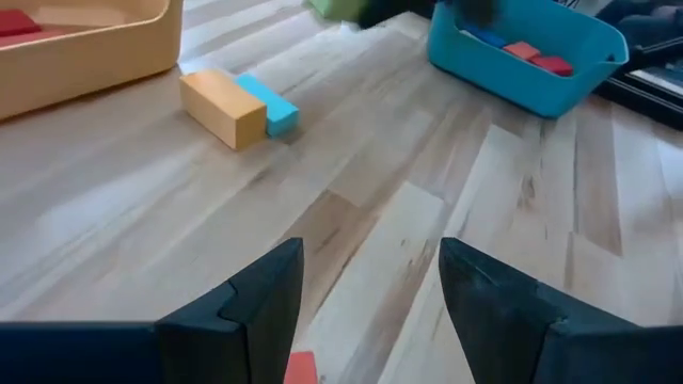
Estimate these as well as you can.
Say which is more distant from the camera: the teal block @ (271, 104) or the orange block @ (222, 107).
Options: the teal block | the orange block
the teal block
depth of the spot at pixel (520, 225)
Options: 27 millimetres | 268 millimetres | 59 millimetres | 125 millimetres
268 millimetres
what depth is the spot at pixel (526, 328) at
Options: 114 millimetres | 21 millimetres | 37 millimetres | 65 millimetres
65 millimetres
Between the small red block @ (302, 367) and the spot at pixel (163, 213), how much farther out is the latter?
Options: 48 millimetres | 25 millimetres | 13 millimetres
48 millimetres
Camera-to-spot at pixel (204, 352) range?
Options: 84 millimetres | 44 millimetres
44 millimetres
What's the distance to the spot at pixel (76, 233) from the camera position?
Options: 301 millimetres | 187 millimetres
187 millimetres
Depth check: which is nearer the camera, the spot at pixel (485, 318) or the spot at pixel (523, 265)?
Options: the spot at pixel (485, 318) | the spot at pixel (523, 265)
the spot at pixel (485, 318)
